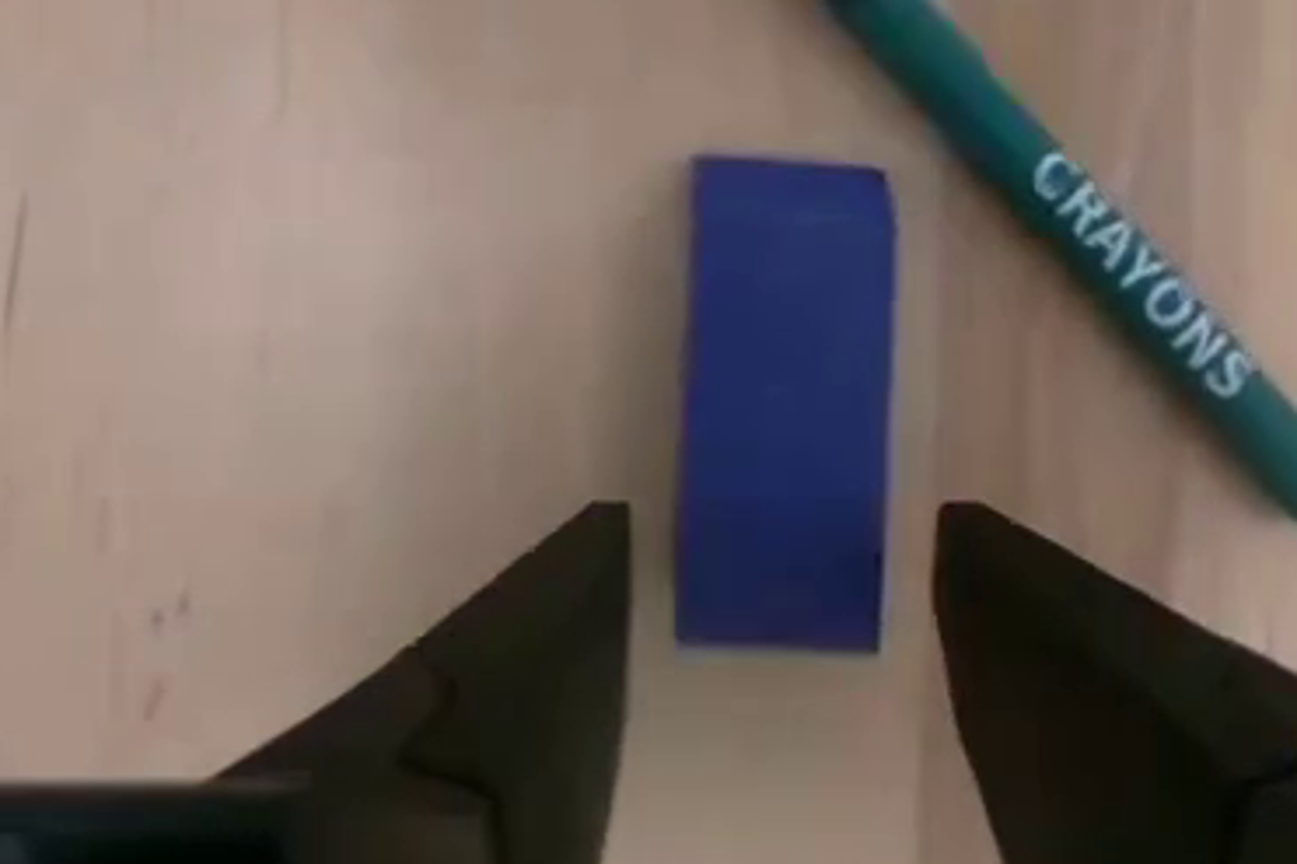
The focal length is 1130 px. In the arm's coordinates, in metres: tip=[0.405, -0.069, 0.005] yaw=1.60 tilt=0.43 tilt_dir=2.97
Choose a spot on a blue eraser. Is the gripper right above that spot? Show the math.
Blue eraser: at (788, 397)
Spot straight below the gripper: (805, 545)
Offset right in the picture ≈ -0.002 m
Offset up in the picture ≈ 0.015 m
Picture right, in the arm's axes = (cos(yaw), sin(yaw)) = (cos(1.60), sin(1.60)) = (-0.029, 1.000)
Picture up, in the arm's axes = (-sin(yaw), cos(yaw)) = (-1.000, -0.029)
Move = offset right · picture right + offset up · picture up = -0.002 · (-0.029, 1.000) + 0.015 · (-1.000, -0.029) = (-0.015, -0.002) m
Goal = tip + move = (0.405, -0.069) + (-0.015, -0.002) = (0.390, -0.071) m
Distance to move = √((-0.015)² + (-0.002)²) = 0.015 m
Lined up (within 0.02 m)? 0.015 < 0.02, so yes
